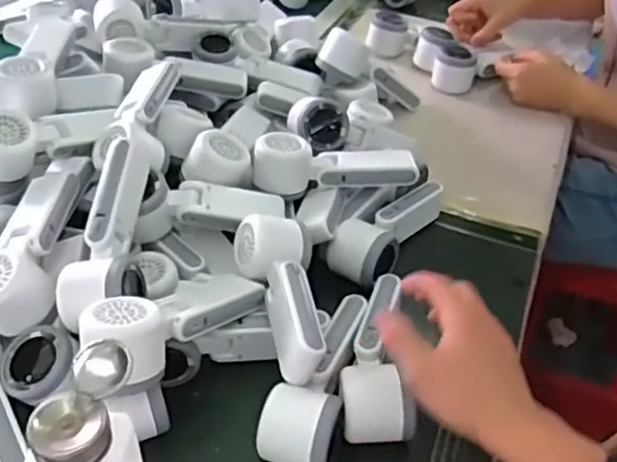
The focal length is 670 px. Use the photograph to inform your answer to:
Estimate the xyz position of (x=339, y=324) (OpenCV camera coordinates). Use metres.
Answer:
(0.027, 0.080, 0.573)

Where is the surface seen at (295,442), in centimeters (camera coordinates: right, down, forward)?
(-0.9, 15.5, 49.2)

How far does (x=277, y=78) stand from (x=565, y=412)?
0.75 metres

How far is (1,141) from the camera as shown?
62.0cm

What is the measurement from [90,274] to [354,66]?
46.0 centimetres

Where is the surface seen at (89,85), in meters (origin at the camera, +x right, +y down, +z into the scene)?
(-0.237, -0.158, 0.732)

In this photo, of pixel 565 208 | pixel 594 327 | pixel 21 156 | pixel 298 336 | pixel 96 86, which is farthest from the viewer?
pixel 594 327

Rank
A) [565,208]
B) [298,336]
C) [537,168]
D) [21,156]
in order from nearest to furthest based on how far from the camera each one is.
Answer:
[298,336]
[21,156]
[537,168]
[565,208]

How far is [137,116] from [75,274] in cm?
21.2

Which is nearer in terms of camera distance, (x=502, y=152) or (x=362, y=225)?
(x=362, y=225)

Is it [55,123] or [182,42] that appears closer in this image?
[55,123]

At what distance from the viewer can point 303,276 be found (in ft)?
1.84

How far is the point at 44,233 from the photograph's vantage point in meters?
0.57

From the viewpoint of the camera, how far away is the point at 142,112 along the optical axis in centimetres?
68.2

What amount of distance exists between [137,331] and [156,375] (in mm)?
46

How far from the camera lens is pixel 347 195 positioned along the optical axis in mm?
710

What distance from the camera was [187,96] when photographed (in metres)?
0.81

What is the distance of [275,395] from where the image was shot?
50.7 cm

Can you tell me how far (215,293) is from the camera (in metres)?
0.56

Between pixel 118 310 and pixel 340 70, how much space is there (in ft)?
1.56

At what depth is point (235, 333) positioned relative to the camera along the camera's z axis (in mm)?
569

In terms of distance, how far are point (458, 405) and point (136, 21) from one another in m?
0.61
